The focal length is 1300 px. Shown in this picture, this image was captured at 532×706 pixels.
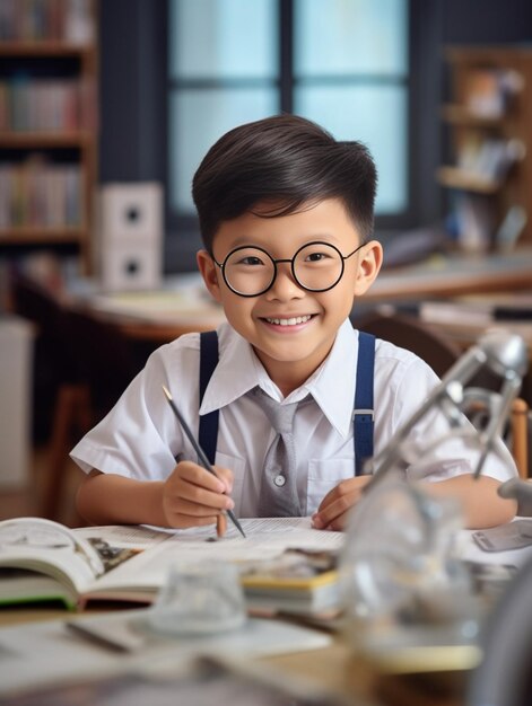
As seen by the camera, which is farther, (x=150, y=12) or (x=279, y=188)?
(x=150, y=12)

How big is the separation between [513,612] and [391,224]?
694cm

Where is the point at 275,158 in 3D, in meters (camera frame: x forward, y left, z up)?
(1.43, -0.01, 0.21)

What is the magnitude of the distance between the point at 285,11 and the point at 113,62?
46.0 inches

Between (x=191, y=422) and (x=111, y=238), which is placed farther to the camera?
(x=111, y=238)

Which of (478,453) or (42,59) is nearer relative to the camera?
(478,453)

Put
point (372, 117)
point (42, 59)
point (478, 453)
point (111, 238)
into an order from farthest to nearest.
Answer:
point (372, 117)
point (42, 59)
point (111, 238)
point (478, 453)

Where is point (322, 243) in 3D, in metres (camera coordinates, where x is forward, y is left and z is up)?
(1.40, -0.06, 0.12)

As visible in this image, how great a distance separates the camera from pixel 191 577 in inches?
37.1

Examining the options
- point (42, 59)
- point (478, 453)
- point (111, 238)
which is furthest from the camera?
point (42, 59)

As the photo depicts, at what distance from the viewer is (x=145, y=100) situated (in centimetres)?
702

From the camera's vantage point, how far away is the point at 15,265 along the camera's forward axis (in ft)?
19.5

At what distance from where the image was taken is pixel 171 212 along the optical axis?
7238 millimetres

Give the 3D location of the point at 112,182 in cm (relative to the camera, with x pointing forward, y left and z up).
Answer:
(678, 80, 89)

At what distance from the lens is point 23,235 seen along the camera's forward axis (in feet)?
20.0

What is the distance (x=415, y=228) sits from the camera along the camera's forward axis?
7652 mm

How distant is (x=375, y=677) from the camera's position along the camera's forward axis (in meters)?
0.87

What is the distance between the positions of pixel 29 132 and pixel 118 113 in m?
0.84

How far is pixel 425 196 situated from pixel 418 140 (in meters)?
0.33

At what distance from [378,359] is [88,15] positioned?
4814 mm

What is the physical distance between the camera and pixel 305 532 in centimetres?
128

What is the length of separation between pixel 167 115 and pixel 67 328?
351cm

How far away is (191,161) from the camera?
7301 mm
